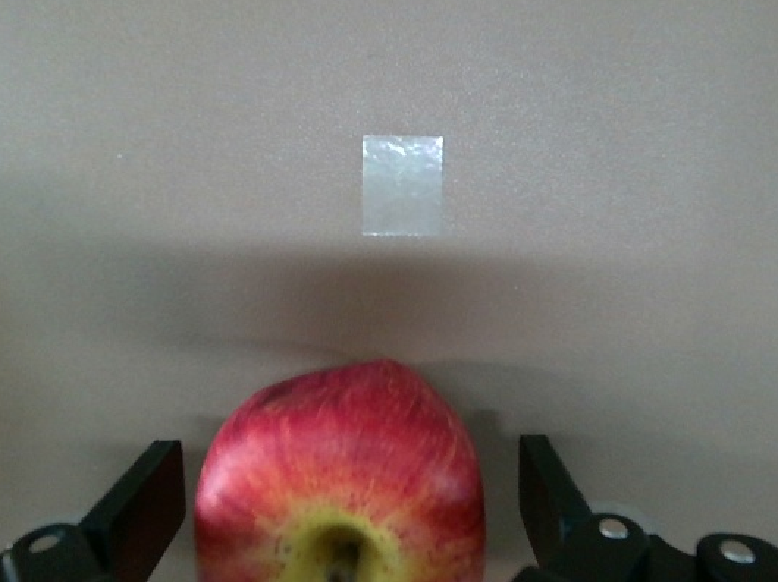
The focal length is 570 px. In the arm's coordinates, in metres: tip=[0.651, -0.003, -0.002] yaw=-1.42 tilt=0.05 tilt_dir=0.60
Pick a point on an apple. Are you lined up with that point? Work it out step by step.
Apple: at (342, 475)
Where the gripper would land: (354, 451)
Offset right in the picture ≈ 0.001 m
Offset up in the picture ≈ 0.013 m, ignoring height (the point only appears below the landing spot because of the viewpoint)
Picture right, in the arm's axes = (cos(yaw), sin(yaw)) = (cos(-1.42), sin(-1.42)) = (0.150, -0.989)
Picture up, in the arm's axes = (-sin(yaw), cos(yaw)) = (0.989, 0.150)
Move = offset right * picture right + offset up * picture up = 0.001 * (0.150, -0.989) + 0.013 * (0.989, 0.150) = (0.013, 0.001) m
New position = tip + move = (0.651, -0.003) + (0.013, 0.001) = (0.664, -0.002) m
Length of the move = sqrt(0.013^2 + 0.001^2) = 0.013 m
Lined up (within 0.02 m)? 0.013 < 0.02, so yes
